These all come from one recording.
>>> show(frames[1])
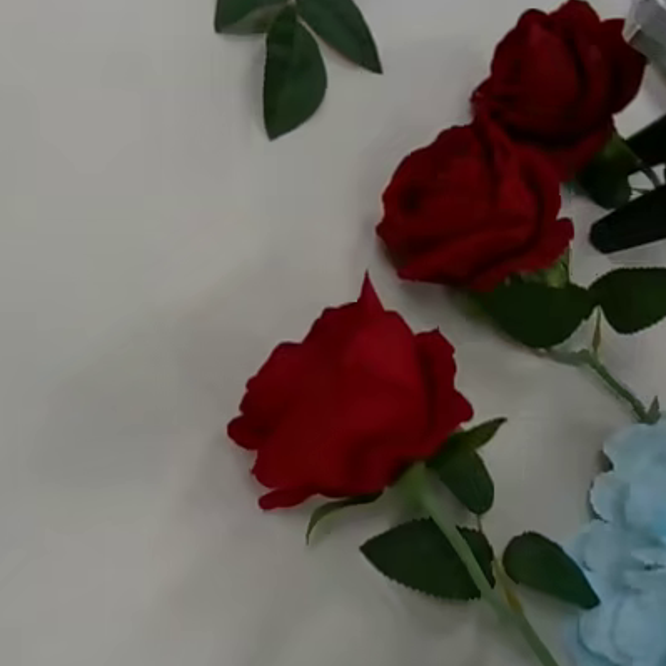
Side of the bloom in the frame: right.
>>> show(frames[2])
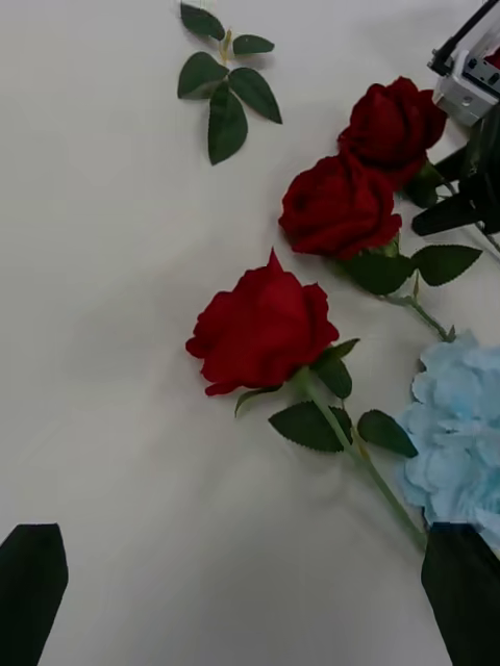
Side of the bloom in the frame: right.
